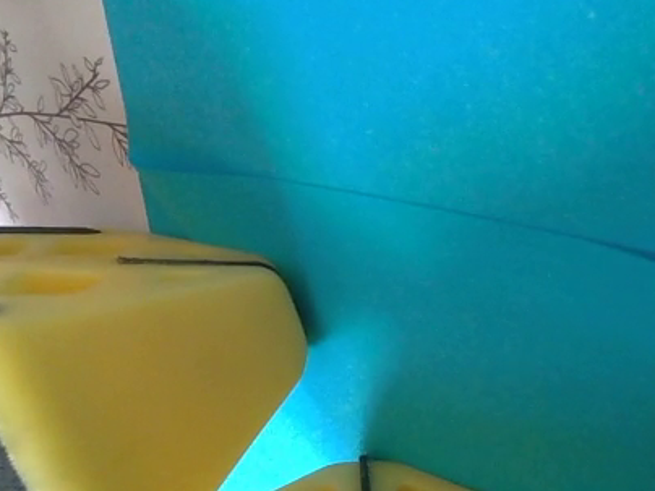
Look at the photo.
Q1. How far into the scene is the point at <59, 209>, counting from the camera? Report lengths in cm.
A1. The camera sees the point at <59, 209> at a depth of 14 cm.

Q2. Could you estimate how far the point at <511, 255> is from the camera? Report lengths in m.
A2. Seen from the camera, the point at <511, 255> lies at a depth of 0.06 m.

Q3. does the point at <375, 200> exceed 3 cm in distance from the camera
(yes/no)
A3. Yes.

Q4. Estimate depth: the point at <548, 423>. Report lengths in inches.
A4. Looking through the camera, the point at <548, 423> is about 3 in away.

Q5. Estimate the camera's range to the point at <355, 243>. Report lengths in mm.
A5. Measured from the camera, the point at <355, 243> is 78 mm away.

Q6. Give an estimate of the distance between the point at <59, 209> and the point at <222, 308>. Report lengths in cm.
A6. Measured point to point, the point at <59, 209> and the point at <222, 308> are 7 cm apart.

